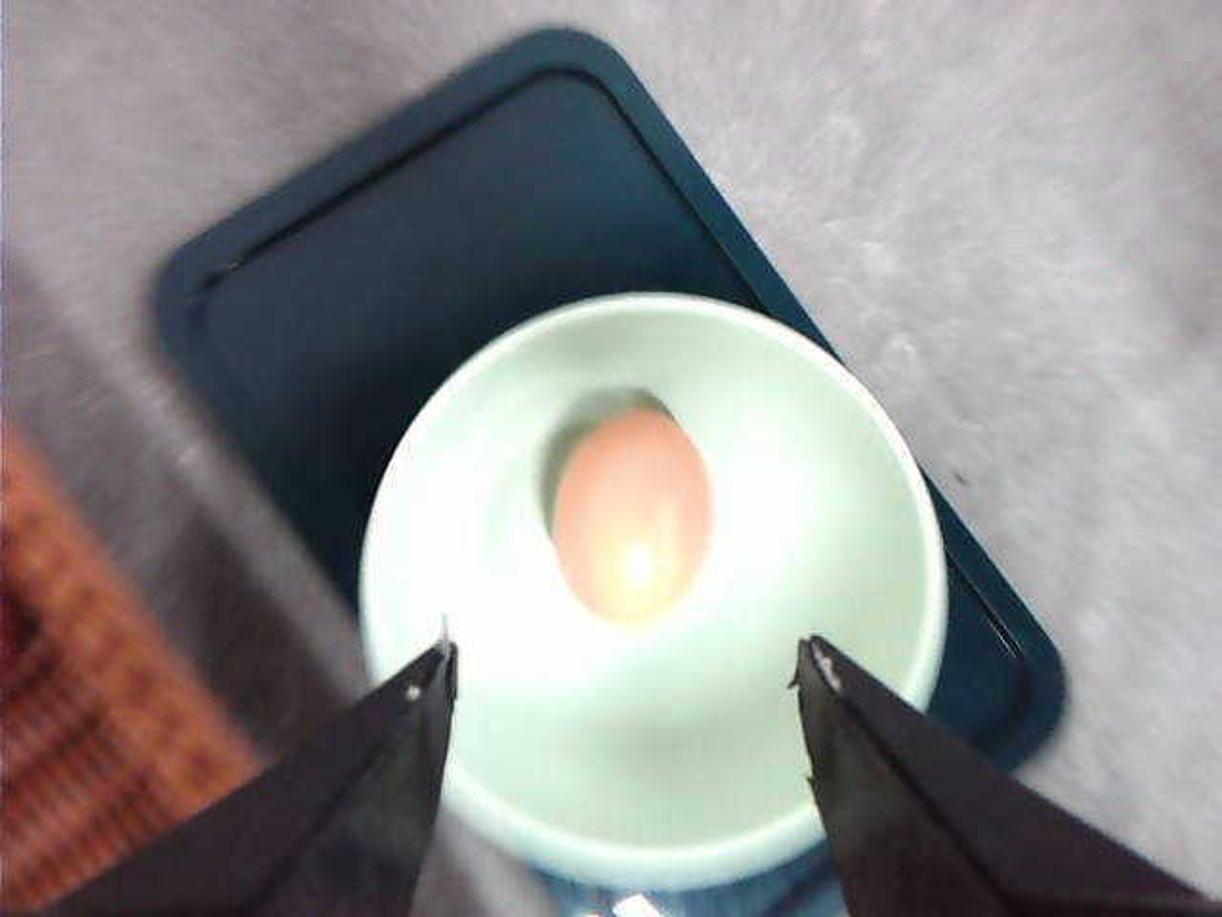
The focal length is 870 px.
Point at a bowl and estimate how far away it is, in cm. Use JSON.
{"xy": [625, 755], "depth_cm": 23.7}
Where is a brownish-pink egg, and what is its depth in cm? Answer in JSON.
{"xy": [634, 501], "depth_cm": 24.3}
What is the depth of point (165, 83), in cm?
26.6
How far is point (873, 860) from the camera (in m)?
0.097
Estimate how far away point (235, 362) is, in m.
0.254
